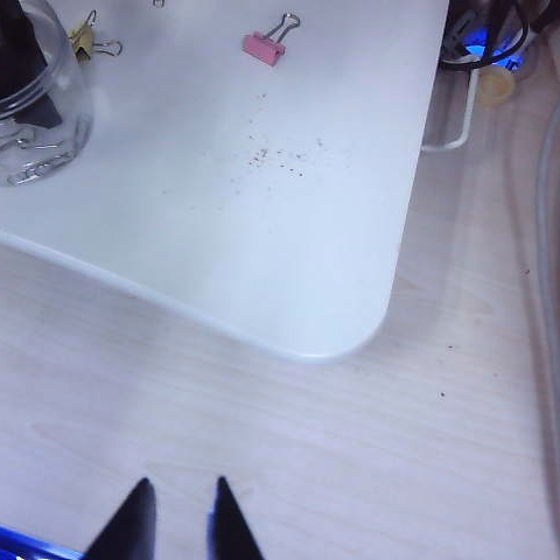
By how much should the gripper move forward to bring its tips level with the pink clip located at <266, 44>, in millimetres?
That'd be 338 mm.

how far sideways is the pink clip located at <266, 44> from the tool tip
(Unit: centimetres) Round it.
Roughly 2 cm to the right.

